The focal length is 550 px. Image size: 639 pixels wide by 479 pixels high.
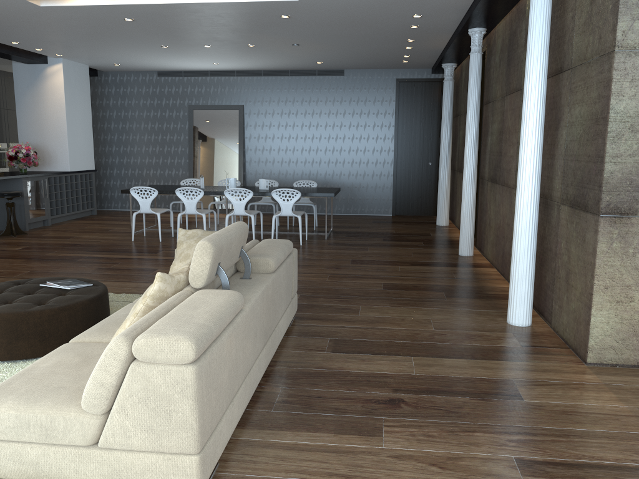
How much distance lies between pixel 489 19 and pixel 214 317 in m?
5.53

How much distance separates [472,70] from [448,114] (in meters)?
2.94

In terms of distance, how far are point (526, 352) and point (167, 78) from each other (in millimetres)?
10092

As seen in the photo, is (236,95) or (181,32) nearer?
(181,32)

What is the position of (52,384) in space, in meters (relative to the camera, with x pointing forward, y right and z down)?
(2.41, -1.16, 0.63)

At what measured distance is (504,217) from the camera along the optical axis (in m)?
6.19

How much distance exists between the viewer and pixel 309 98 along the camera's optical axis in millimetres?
11512

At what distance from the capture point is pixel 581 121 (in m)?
3.86

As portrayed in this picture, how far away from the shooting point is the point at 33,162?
980 centimetres

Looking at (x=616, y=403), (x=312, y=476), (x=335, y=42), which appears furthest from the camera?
(x=335, y=42)

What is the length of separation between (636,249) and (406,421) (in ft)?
6.21

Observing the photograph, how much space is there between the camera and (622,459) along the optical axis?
2.56 m

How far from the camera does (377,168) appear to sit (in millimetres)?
11593

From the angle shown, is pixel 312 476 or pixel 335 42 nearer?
pixel 312 476

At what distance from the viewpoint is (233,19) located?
6966mm

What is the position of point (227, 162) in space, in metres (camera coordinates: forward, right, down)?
(11.80, -1.96, -1.64)

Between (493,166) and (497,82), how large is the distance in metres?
1.03

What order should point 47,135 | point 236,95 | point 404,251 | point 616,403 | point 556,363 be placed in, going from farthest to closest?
1. point 236,95
2. point 47,135
3. point 404,251
4. point 556,363
5. point 616,403

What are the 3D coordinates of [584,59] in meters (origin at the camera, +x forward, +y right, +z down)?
(3.84, 1.84, -1.25)

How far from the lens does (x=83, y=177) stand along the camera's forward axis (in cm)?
1105

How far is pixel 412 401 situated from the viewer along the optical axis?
3.13 metres

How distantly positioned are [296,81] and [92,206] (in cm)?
496

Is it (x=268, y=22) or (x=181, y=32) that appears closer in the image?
(x=268, y=22)
